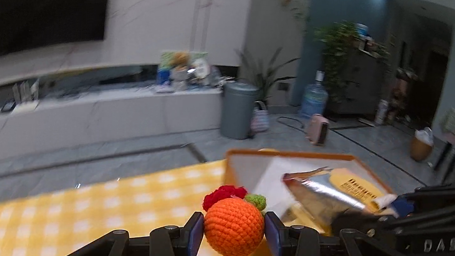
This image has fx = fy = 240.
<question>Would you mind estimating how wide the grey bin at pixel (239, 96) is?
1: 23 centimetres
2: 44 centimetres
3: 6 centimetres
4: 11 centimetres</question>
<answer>1: 23 centimetres</answer>
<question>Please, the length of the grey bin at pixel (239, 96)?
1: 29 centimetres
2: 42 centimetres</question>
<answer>2: 42 centimetres</answer>
